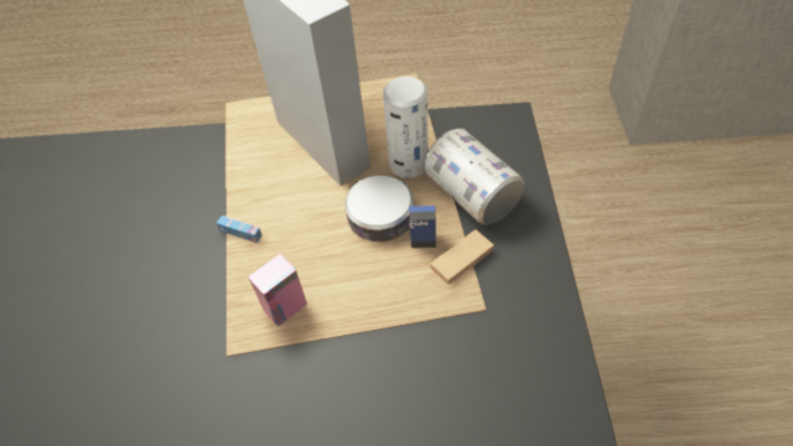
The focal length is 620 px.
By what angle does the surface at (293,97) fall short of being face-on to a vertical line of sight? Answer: 90°
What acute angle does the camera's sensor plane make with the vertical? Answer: 53°
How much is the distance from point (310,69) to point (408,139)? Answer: 14.9 cm
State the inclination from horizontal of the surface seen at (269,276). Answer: 0°
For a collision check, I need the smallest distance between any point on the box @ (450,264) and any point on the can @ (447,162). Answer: 0.9 cm
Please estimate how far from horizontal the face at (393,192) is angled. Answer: 0°
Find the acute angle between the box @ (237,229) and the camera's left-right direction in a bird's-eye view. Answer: 22°
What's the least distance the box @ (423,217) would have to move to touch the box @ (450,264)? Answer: 1.8 cm
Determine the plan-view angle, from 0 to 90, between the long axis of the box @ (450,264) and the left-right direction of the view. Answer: 40°
